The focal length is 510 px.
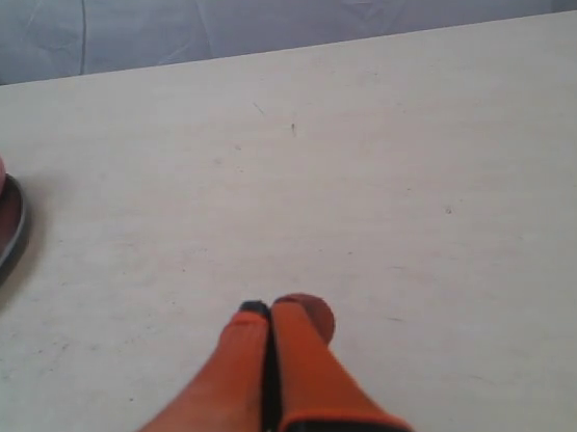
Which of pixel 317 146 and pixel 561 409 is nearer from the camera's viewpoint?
pixel 561 409

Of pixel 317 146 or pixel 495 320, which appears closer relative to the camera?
pixel 495 320

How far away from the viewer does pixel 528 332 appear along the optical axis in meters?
0.298

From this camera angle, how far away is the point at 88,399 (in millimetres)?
313

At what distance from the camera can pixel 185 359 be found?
321 mm

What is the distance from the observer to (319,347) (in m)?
0.094

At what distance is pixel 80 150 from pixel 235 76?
7.79 inches

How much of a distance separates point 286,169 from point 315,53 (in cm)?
23.3

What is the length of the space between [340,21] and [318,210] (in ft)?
1.415

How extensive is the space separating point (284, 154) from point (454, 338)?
0.232 m

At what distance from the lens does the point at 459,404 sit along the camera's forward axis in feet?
0.898

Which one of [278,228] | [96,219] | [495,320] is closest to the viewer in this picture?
[495,320]

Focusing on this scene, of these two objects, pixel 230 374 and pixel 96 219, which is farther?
pixel 96 219

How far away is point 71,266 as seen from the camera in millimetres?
404

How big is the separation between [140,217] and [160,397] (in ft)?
0.578

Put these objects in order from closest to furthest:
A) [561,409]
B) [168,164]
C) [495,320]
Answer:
[561,409] → [495,320] → [168,164]

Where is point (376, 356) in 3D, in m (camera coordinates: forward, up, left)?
(0.302, -0.081, -0.051)

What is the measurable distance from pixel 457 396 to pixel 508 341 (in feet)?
0.152

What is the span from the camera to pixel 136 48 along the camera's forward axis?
2.632 feet

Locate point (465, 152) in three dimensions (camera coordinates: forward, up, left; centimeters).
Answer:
(42.8, 5.3, -14.5)

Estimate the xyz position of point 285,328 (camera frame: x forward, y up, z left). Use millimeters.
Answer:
(100, -22, 1)

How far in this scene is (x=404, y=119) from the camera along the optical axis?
47.8 centimetres

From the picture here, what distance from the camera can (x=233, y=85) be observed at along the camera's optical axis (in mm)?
594
